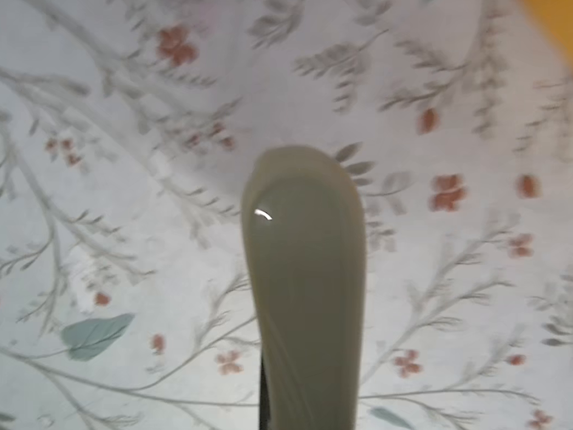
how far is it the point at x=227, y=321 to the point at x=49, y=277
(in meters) 0.075
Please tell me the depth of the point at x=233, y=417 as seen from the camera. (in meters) 0.168
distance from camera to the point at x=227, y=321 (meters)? 0.164
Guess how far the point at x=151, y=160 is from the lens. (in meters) 0.157
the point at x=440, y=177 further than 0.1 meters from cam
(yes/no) yes
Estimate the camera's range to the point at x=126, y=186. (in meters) 0.158
